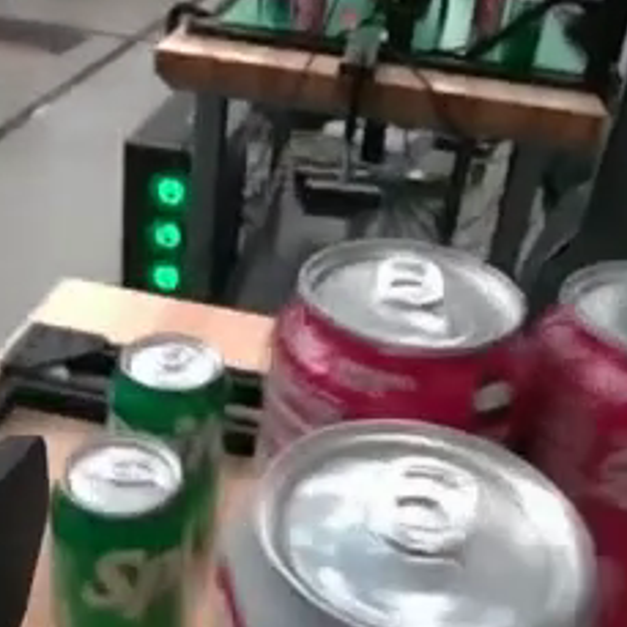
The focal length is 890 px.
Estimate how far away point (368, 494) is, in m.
0.153
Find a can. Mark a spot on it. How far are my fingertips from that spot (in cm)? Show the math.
Where the fingertips would meet: pixel (356, 477), depth ≈ 11.0 cm
Can: pixel (406, 603), depth ≈ 13.4 cm
Ahead = object depth - fingertip depth = 13.4 - 11.0 = 2.4 cm
Right of the fingertips ≈ 1.0 cm
Down from the fingertips ≈ 2.4 cm
Total distance = sqrt(ahead^2 + right^2 + down^2) = sqrt(2.4^2 + 1.0^2 + 2.4^2) = 3.5 cm
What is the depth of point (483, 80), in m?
1.557
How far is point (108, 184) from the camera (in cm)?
310.9
